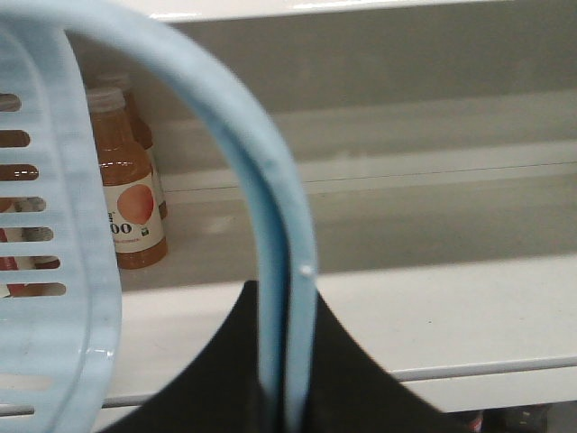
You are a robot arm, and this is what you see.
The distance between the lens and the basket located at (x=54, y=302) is 23.7 cm.
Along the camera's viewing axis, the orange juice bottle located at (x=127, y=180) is 47.0 cm out.
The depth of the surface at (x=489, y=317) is 39.8 cm.
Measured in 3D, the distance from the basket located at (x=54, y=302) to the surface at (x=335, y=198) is 42.5 cm.
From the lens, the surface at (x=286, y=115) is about 61.3 cm away.
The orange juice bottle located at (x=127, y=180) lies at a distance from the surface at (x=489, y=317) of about 37.4 cm.
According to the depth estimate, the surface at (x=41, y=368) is 23.5 cm from the camera.
